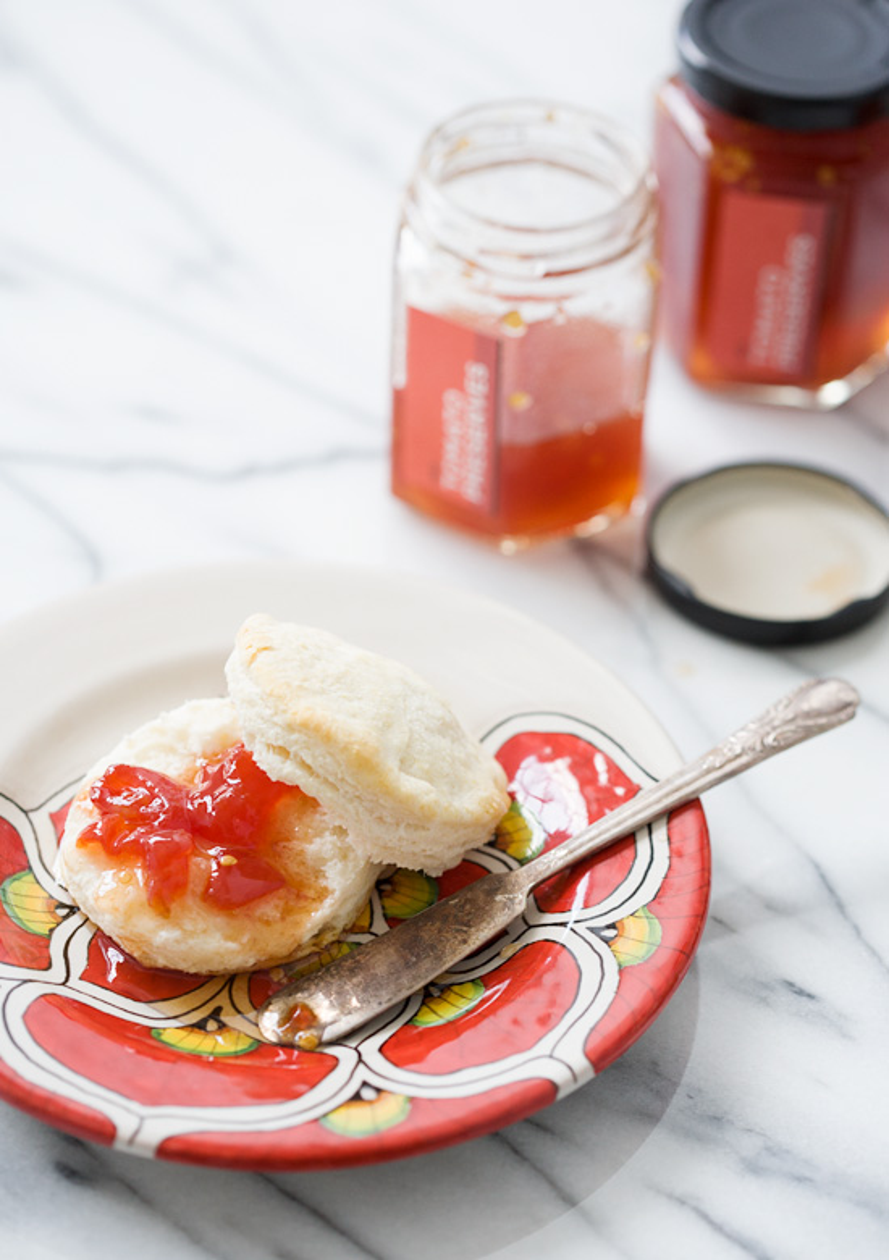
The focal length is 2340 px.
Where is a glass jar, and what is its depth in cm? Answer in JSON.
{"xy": [522, 323], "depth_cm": 59.4}
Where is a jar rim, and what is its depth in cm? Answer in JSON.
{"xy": [551, 147], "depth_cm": 62.8}
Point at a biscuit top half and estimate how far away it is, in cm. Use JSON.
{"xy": [366, 743], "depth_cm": 48.8}
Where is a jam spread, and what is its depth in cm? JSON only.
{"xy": [193, 827], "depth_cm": 50.5}
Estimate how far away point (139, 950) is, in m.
0.496
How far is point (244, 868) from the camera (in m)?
0.501
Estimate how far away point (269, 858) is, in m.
0.509
